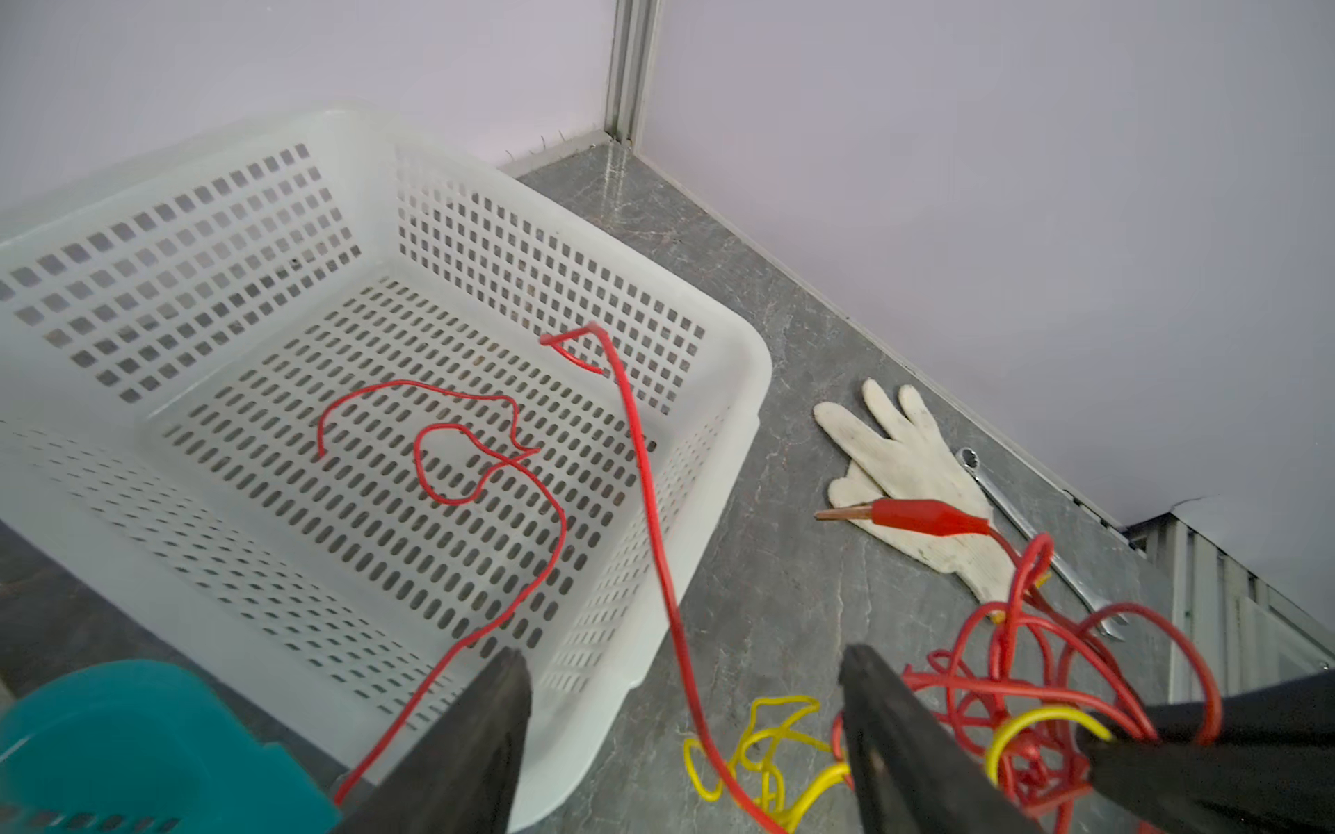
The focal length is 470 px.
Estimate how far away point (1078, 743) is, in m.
0.138
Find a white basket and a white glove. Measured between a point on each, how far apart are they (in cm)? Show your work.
White basket: pixel (299, 258), depth: about 32.4 cm
White glove: pixel (906, 464), depth: about 38.8 cm
Offset across the image: about 47.3 cm
Depth offset = 38.8 - 32.4 = 6.4 cm
Total distance = sqrt(offset across the image^2 + depth offset^2) = sqrt(47.3^2 + 6.4^2) = 47.7 cm
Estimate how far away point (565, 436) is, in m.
0.343
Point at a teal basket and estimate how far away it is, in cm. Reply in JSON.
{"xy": [127, 751], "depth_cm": 15.7}
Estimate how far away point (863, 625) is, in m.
0.327
